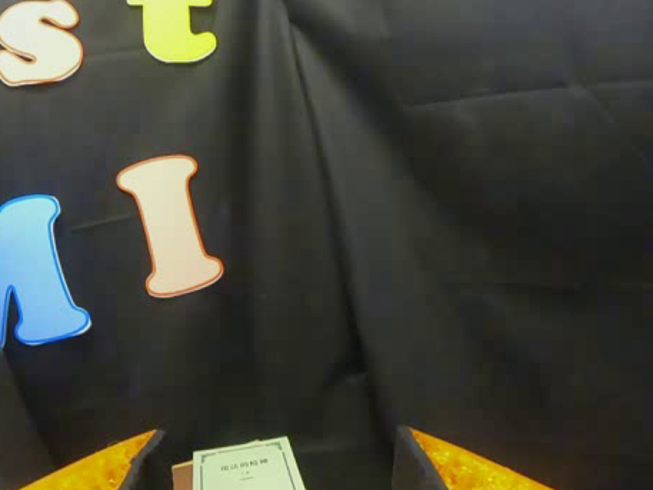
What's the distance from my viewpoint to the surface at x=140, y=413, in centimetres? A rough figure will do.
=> 79 centimetres.
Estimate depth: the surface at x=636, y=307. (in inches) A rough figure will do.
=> 24 inches.
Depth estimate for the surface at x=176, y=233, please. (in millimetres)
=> 866 millimetres.
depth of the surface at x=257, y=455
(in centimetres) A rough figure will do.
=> 62 centimetres.
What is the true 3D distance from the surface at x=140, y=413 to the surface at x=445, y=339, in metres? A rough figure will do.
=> 0.61 metres.
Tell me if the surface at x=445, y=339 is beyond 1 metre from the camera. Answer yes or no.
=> No.
